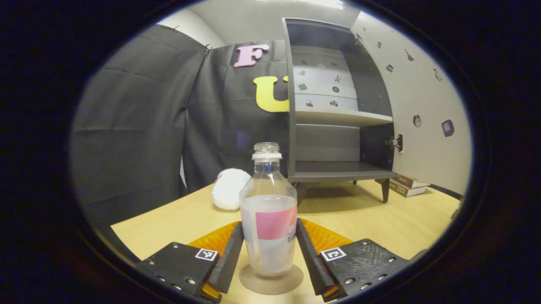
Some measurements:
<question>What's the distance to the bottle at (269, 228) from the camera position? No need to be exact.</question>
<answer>Around 0.10 m.</answer>
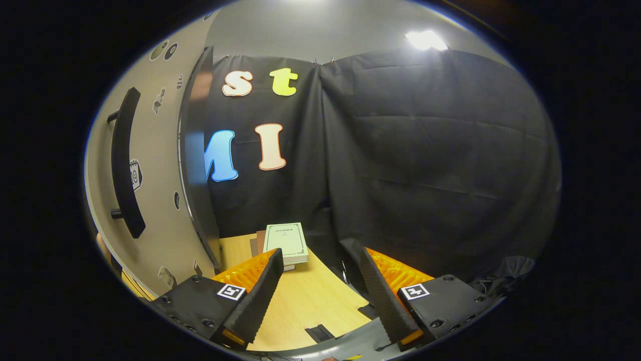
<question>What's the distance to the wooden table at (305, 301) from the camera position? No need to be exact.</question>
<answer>Around 0.34 m.</answer>
